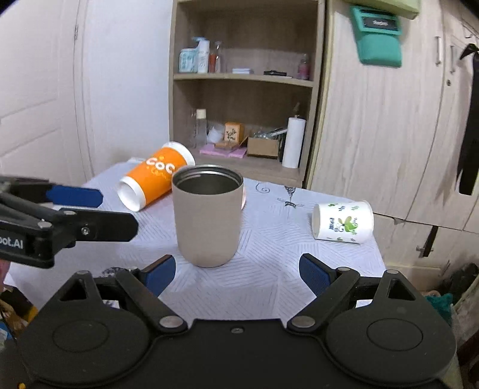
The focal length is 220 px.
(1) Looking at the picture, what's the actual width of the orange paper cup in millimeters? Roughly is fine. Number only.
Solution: 74
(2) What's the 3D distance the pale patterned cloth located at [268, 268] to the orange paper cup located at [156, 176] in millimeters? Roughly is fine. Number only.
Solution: 236
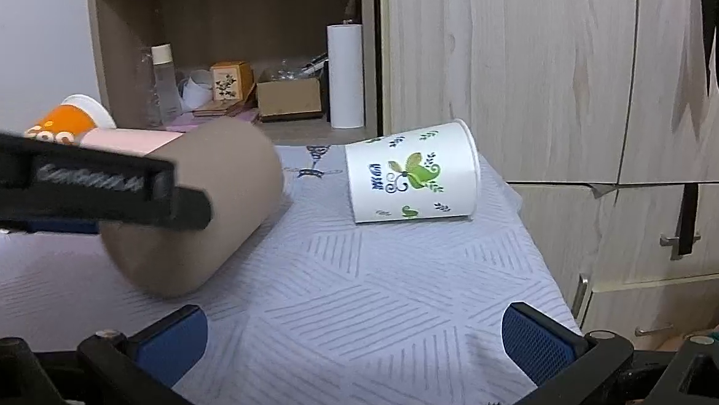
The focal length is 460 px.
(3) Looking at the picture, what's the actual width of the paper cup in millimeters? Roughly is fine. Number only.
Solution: 60
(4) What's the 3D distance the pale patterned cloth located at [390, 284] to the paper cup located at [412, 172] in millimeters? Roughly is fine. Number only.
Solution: 75
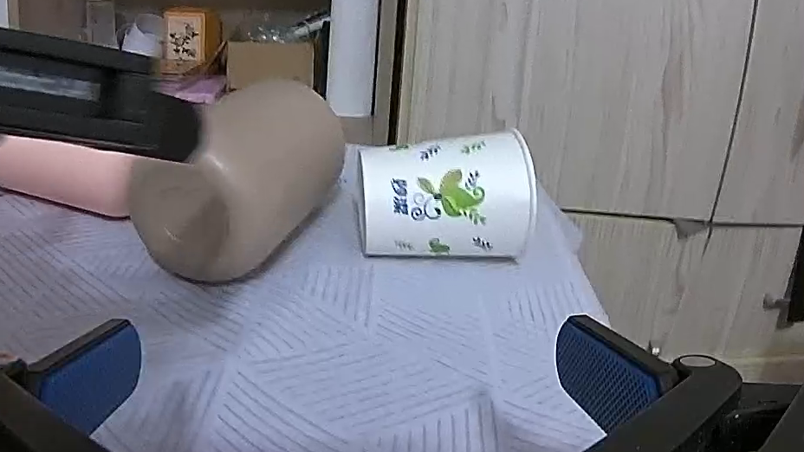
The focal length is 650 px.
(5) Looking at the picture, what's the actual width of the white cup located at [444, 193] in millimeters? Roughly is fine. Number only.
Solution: 61
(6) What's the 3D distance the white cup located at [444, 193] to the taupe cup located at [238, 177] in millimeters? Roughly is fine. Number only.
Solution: 100
